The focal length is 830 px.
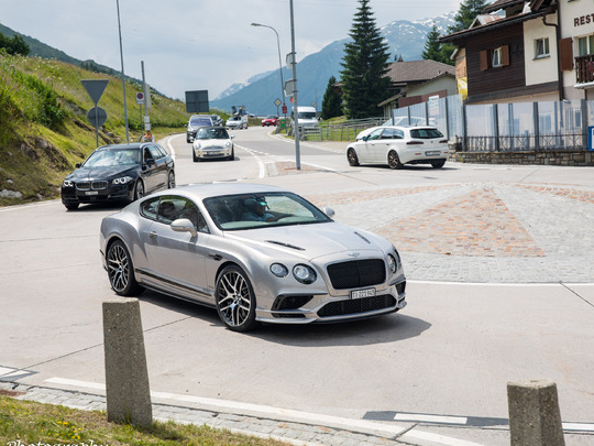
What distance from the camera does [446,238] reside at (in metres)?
13.7

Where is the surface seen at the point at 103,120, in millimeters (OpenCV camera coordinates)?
(-6745, -3574, 28879)

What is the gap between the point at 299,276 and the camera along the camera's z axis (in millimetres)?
7698

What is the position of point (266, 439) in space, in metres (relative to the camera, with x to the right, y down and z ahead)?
(-0.17, 1.24, 4.73)

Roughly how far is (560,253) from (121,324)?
9.11 metres

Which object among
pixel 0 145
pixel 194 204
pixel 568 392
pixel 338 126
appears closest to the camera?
pixel 568 392

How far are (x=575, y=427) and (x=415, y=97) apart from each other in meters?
73.2

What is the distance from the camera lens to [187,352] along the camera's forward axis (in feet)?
24.2

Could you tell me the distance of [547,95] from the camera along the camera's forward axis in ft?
141

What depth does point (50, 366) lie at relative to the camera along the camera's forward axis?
6970 mm

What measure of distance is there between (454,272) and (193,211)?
4.08 metres

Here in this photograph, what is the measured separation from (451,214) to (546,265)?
146 inches

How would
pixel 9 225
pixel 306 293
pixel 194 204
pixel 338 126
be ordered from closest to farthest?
pixel 306 293 → pixel 194 204 → pixel 9 225 → pixel 338 126

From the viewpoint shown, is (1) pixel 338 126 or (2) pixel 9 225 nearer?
(2) pixel 9 225

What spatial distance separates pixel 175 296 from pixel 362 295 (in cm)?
229

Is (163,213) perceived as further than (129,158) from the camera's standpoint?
No

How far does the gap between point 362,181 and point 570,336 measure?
59.7ft

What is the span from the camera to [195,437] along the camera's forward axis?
15.1 ft

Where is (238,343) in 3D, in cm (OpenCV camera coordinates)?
(-55, 111, 769)

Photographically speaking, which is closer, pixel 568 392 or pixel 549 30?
pixel 568 392

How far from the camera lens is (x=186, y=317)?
29.1 feet

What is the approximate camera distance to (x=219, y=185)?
32.0 feet

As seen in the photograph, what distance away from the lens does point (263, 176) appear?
28.7 m
